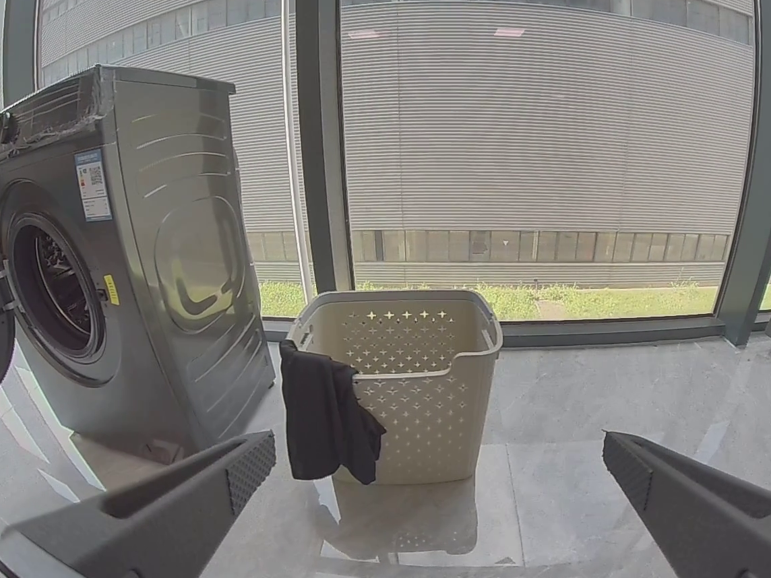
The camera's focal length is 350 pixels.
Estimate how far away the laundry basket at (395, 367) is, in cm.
75.8
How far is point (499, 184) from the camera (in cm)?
103.0
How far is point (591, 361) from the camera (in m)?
1.074
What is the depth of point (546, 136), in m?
0.973
